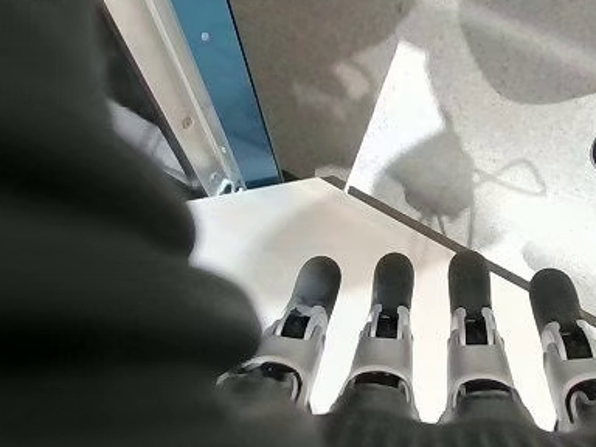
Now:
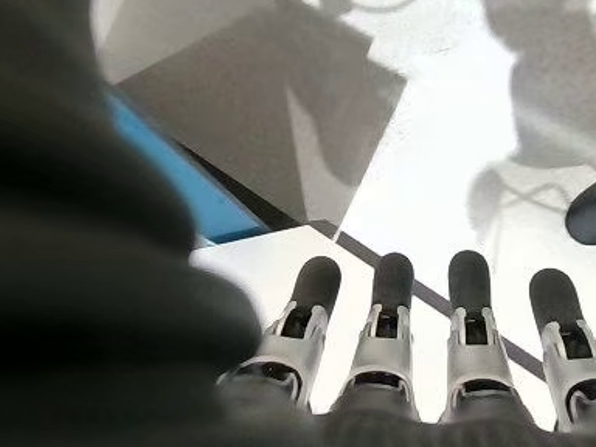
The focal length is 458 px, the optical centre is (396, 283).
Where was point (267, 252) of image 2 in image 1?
[280, 201]
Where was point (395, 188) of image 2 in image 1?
[403, 135]
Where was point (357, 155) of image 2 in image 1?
[361, 103]
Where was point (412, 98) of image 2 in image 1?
[418, 34]
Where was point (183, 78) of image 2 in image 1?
hidden
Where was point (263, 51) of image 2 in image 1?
out of view
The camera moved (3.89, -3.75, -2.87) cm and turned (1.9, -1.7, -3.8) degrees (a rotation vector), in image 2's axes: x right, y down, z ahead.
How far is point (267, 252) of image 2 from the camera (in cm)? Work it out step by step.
Match in image 1: (280, 201)
Lens distortion: small
Without the rotation = (280, 201) rotated by (-1.9, 1.7, 3.8) degrees = (300, 210)
Shift in y = 210 - 252 = -42 px
Pixels from centre = 210 - 283 = -73 px
Depth = (focal length · move down - pixels from centre · move ahead) / shift = (458 · (-3.75) - (-73) · (-2.87)) / (-42) = (-1717.5 - 209.51) / (-42) = -1927.01 / (-42) = 45.9 cm
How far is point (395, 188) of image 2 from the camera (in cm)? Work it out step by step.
Match in image 1: (403, 135)
Lens distortion: small
Without the rotation = (403, 135) rotated by (-1.9, 1.7, 3.8) degrees = (426, 153)
Shift in y = 153 - 188 = -35 px
Pixels from centre = 153 - 283 = -130 px
Depth = (focal length · move down - pixels from centre · move ahead) / shift = (458 · (-3.75) - (-130) · (-2.87)) / (-35) = (-1717.5 - 373.1) / (-35) = -2090.6 / (-35) = 59.7 cm
